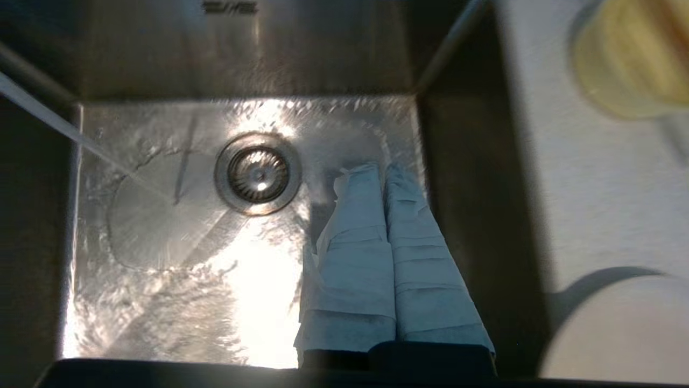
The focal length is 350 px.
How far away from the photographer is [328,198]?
48.5 centimetres

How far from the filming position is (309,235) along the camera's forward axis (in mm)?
473

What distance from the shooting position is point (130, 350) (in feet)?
1.37

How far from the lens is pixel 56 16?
320mm
